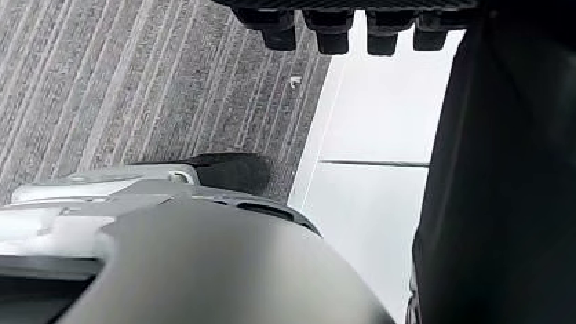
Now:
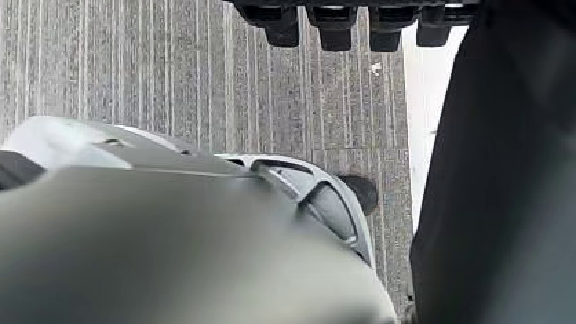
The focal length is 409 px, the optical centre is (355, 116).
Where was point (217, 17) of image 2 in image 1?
out of view
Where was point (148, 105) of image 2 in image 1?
[31, 27]
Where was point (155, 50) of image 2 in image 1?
out of view
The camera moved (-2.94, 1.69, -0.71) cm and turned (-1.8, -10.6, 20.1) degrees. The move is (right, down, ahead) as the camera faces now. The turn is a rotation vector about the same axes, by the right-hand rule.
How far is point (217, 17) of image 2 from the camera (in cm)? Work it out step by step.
Same point in image 1: out of view, so can't triangulate
Depth by eye ≈ 63.1 cm
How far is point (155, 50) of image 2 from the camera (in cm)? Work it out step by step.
Same point in image 1: out of view, so can't triangulate
Depth by eye ≈ 61.1 cm
